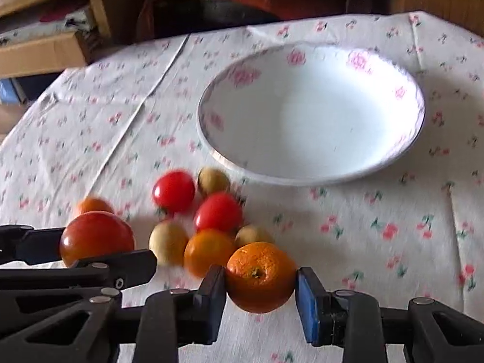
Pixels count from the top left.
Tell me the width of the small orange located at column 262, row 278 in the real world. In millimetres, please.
About 28 mm, judging by the image.
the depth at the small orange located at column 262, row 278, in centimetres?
It's roughly 13 cm from the lens.
